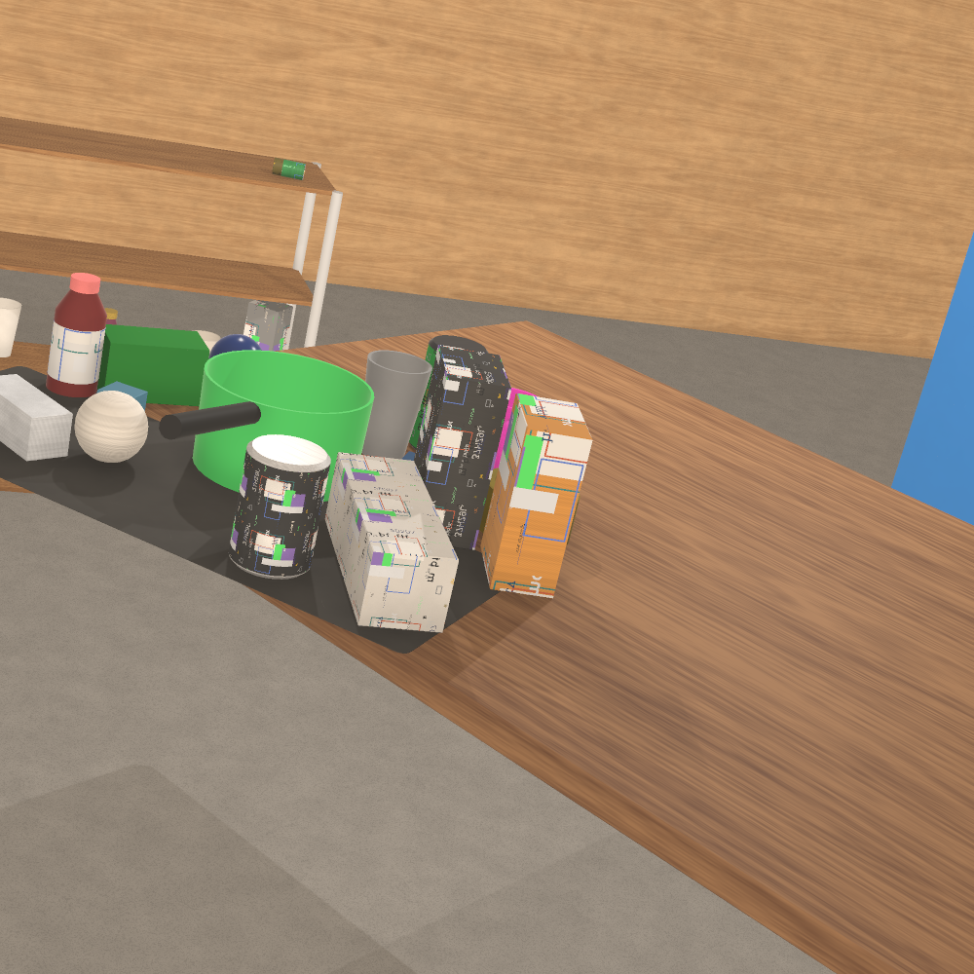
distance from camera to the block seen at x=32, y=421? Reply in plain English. The depth of the block seen at x=32, y=421 is 1.63 m.
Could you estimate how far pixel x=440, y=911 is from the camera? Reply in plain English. Judging by eye, pixel x=440, y=911 is 2.48 m from the camera.
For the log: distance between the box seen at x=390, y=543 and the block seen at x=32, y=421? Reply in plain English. Going straight from the box seen at x=390, y=543 to the block seen at x=32, y=421 covers 0.39 m.
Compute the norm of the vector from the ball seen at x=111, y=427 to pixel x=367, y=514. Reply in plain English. The direct distance between the ball seen at x=111, y=427 and pixel x=367, y=514 works out to 0.29 m.
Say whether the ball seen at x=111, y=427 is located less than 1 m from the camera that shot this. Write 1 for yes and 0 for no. 0
